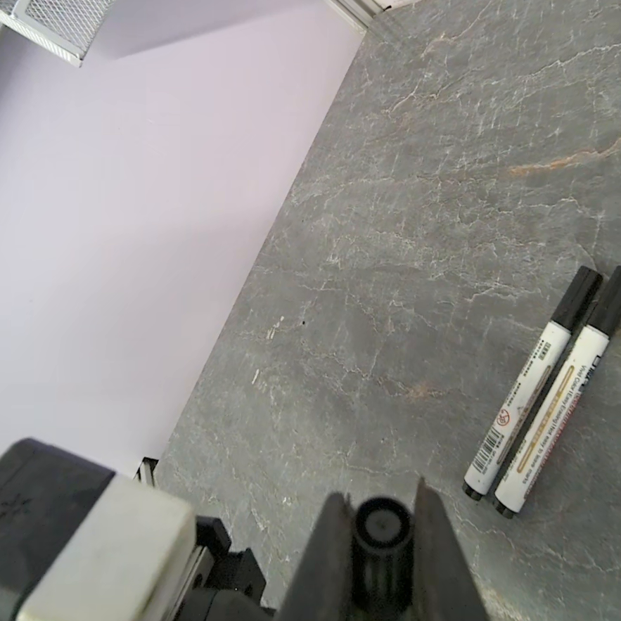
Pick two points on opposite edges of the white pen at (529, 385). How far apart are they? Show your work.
Physical size ≈ 13.7 cm
Edges: (469, 497), (593, 271)
Size in the image = √((593 − 469)² + (497 − 271)²) = 258 px
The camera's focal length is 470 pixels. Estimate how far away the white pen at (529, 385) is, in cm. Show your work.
Distance from the camera = focal length × physical size / size in the image = 470 × 13.7 / 258 = 25.0 cm
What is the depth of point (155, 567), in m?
0.10
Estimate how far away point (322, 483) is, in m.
0.38
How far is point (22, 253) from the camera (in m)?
0.58
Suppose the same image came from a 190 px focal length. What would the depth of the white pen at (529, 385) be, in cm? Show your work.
Distance from the camera = focal length × physical size / size in the image = 190 × 13.7 / 258 = 10.1 cm
